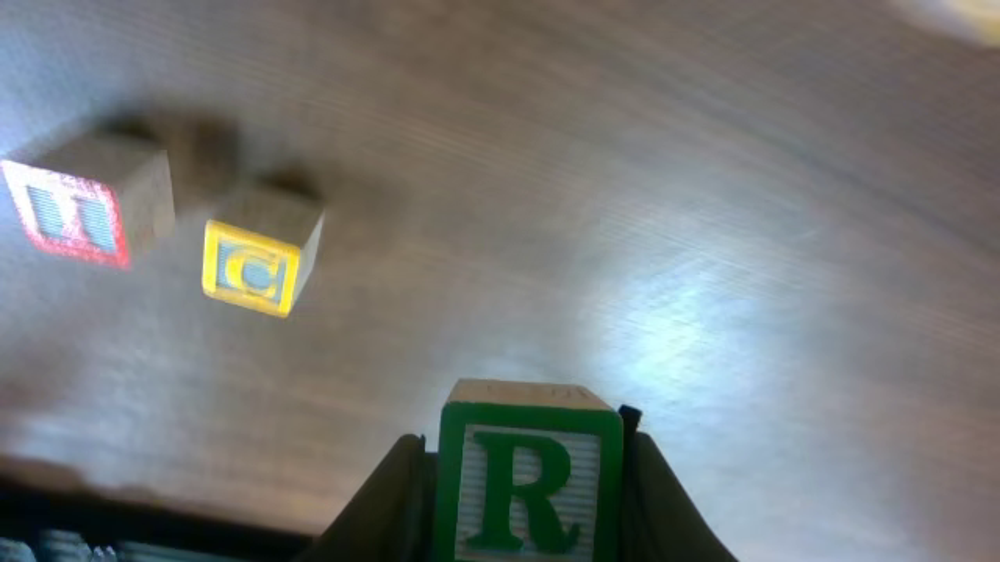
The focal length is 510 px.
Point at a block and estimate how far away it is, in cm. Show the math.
Pixel: (528, 458)
Edges: (439, 469), (619, 479)
Size in the image = √((619 - 439)² + (479 - 469)²) = 180 px
Physical size ≈ 2.6 cm
Distance from the camera = focal length × physical size / size in the image = 510 × 2.6 / 180 = 7.4 cm
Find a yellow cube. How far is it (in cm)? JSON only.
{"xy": [261, 234], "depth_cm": 16.4}
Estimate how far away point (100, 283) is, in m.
0.213
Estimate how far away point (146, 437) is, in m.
0.277
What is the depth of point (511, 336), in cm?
22.6
